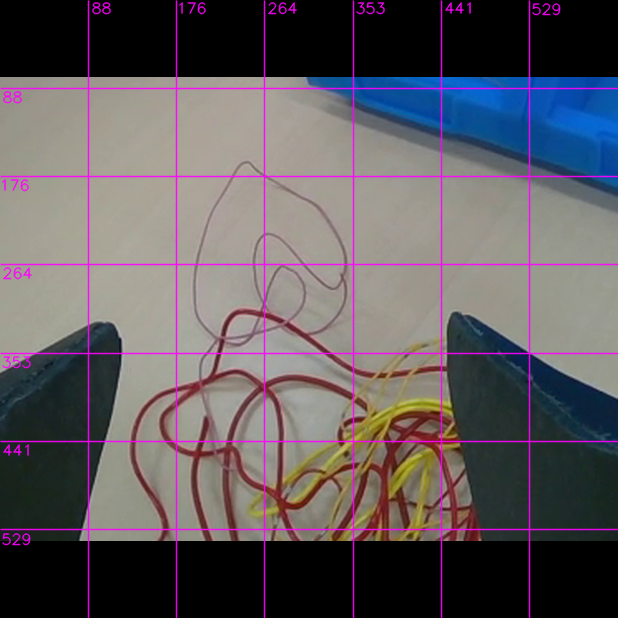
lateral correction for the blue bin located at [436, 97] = right
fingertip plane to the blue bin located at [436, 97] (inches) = 9.0
